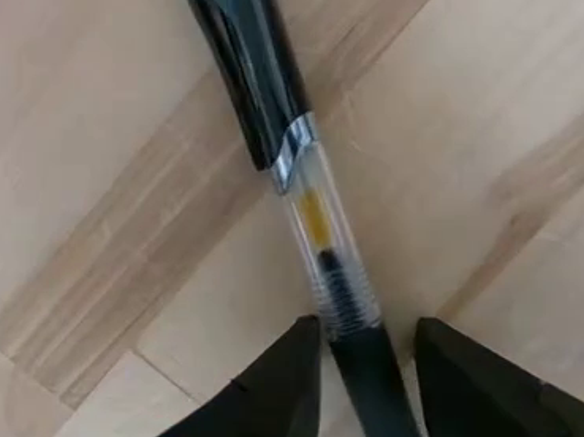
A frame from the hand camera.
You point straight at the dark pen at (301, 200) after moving 1 centimeter to the left and 3 centimeters up.
